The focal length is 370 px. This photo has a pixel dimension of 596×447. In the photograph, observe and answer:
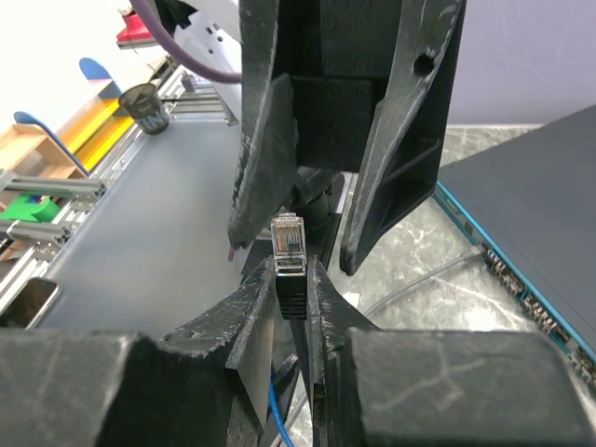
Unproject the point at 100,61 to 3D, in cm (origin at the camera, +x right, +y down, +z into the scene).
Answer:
(-125.7, -97.9, 222.3)

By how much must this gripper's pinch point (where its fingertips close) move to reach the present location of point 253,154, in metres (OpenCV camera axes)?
(-0.016, -0.046, 0.003)

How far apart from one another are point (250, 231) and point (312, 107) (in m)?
0.07

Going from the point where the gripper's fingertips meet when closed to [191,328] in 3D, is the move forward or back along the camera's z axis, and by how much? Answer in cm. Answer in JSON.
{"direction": "back", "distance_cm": 7.1}

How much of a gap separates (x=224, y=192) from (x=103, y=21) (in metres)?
2.19

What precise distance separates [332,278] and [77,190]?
1.887ft

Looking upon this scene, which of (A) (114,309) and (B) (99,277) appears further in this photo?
(B) (99,277)

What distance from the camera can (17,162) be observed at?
1747mm

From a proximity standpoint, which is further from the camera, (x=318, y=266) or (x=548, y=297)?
(x=548, y=297)

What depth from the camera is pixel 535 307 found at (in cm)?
40.4

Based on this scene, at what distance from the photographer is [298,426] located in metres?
0.41

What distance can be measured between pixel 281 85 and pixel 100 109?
253.8 centimetres

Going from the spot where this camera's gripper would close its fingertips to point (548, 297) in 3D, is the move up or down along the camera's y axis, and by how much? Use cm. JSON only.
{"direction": "down", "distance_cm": 6.4}

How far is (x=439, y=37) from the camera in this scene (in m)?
0.13

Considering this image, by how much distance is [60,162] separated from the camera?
1.98m

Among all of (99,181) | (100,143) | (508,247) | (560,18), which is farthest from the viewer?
(100,143)

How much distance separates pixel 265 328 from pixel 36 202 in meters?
0.90

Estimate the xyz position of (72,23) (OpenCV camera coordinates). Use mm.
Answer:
(-1314, -1116, 2044)

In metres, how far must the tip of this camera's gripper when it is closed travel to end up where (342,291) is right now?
0.37

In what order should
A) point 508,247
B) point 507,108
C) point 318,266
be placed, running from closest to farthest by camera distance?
point 318,266
point 508,247
point 507,108

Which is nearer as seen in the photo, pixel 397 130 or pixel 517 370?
pixel 517 370

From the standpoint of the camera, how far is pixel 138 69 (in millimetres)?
2327

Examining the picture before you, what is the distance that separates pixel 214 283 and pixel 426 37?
18.96 inches

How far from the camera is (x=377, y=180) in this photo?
13.4 cm

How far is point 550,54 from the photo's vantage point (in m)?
0.57

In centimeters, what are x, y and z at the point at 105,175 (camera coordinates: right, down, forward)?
(-43.5, -10.0, 79.4)

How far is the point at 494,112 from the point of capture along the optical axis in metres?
0.67
